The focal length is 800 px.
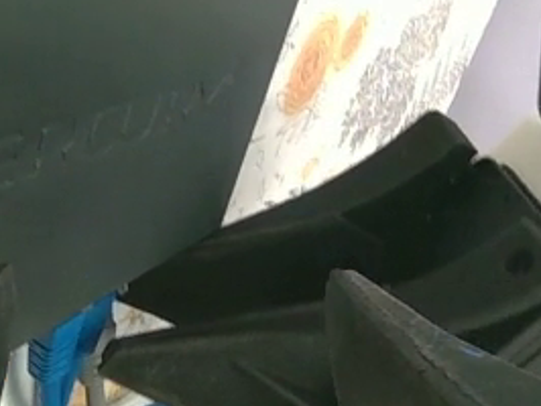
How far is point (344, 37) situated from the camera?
35.0cm

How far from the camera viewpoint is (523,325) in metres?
0.213

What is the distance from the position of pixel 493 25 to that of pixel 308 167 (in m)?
0.356

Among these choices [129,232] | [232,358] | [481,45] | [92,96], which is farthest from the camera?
[481,45]

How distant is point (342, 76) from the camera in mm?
374

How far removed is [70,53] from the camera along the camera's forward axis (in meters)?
0.133

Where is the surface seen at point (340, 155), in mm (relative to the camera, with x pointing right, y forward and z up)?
(37, 439, 26)

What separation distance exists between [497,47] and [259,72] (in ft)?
1.686

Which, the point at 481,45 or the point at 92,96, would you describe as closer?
the point at 92,96

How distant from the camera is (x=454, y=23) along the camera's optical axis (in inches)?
21.43

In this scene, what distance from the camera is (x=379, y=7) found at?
1.224 ft

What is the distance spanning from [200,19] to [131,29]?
26 millimetres

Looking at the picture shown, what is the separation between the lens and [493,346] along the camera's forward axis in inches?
8.46

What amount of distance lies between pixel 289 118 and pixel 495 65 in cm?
40.3

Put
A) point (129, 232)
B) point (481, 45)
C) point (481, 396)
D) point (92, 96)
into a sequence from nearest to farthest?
point (481, 396)
point (92, 96)
point (129, 232)
point (481, 45)

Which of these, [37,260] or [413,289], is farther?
[413,289]

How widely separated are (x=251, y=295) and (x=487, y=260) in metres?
0.074

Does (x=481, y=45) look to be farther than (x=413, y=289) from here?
Yes

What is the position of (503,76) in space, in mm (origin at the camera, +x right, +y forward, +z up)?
(191, 689, 106)

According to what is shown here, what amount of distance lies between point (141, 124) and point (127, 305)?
9.4cm

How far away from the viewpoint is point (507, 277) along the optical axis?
0.697 feet

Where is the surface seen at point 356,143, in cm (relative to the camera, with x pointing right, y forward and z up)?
(4.8, 46.0, 3.4)

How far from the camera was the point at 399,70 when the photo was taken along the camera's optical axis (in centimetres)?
46.7
